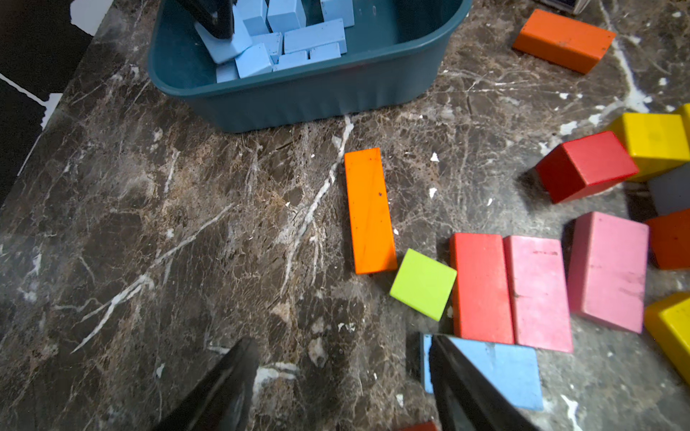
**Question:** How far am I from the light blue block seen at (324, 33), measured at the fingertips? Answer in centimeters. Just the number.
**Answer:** 25.1

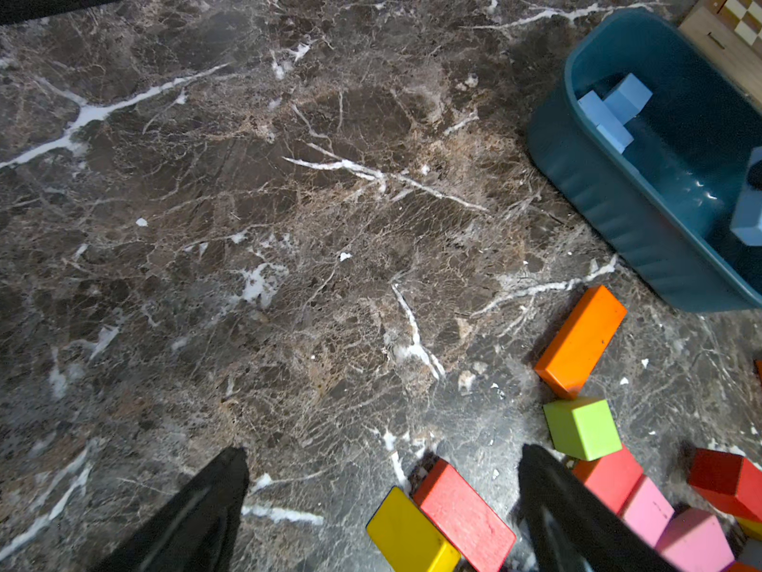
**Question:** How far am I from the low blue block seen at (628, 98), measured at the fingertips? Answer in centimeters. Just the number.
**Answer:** 37.1

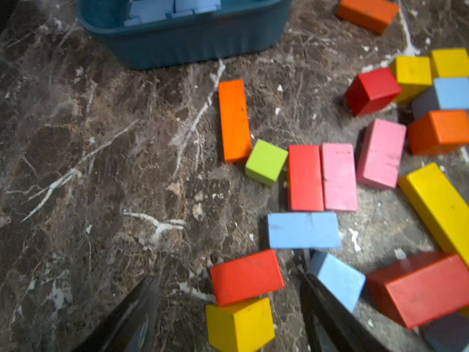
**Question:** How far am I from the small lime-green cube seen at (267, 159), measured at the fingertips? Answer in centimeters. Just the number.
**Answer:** 11.1

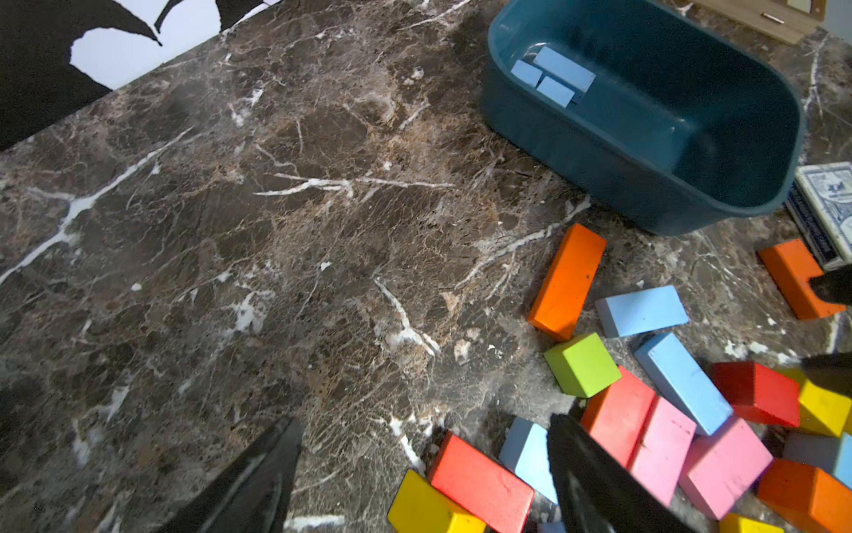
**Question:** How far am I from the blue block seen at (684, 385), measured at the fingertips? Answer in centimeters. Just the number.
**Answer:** 22.6

